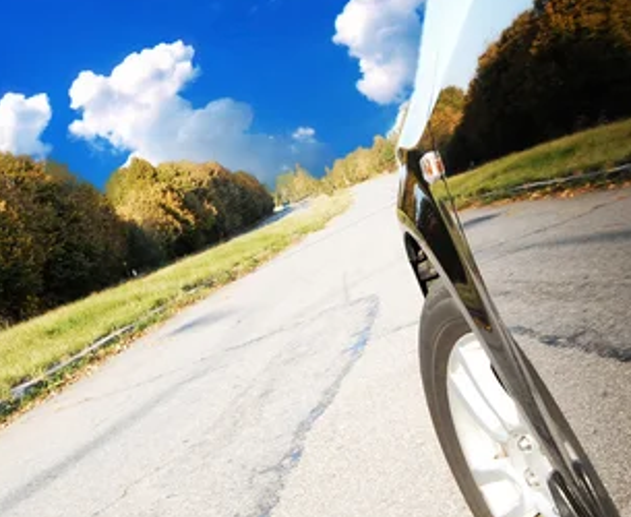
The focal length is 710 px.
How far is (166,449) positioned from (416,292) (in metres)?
3.36

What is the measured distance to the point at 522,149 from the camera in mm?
1276

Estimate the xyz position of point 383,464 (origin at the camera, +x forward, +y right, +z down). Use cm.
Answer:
(330, 31, 95)

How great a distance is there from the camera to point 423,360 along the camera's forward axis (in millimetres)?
2210

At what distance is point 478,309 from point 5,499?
158 inches

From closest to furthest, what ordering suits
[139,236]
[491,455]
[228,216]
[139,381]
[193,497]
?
[491,455] < [193,497] < [139,381] < [139,236] < [228,216]

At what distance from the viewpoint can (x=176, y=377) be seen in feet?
22.4

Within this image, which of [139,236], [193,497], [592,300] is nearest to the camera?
[592,300]

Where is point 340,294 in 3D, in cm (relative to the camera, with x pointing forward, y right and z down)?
(860, 29, 43)

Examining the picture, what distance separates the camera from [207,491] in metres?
3.58

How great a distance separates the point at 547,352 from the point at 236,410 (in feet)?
12.7

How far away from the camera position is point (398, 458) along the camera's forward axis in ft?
10.9

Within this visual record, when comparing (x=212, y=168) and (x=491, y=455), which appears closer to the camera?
(x=491, y=455)

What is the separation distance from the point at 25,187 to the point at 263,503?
25623 millimetres

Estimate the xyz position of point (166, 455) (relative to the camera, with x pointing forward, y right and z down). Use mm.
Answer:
(4368, -917, 1211)

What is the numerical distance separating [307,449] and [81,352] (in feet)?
23.4

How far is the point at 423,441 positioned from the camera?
3.46 m

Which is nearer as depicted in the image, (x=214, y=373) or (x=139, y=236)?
(x=214, y=373)

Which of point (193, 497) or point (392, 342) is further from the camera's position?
point (392, 342)

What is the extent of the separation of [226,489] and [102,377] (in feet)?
17.3

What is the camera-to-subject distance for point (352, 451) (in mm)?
3549

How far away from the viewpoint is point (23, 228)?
23.1 metres

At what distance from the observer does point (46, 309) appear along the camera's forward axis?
24.6 metres
